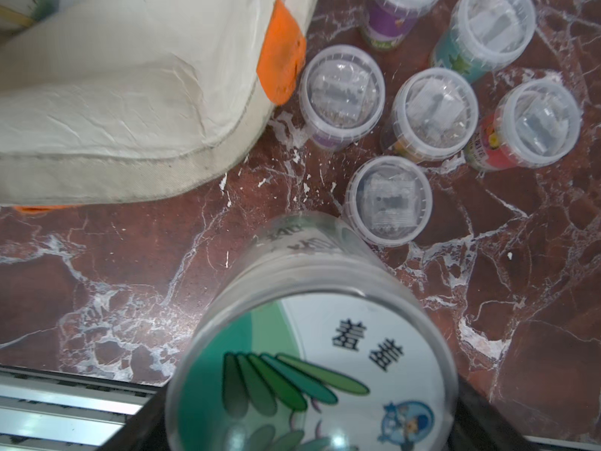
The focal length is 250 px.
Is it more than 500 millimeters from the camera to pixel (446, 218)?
No

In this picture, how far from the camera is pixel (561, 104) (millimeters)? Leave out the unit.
210

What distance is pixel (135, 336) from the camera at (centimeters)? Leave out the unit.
25.4

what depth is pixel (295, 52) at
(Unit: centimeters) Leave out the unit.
14.2

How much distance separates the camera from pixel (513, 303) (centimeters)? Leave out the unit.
26.9

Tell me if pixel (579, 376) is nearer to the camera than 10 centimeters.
No

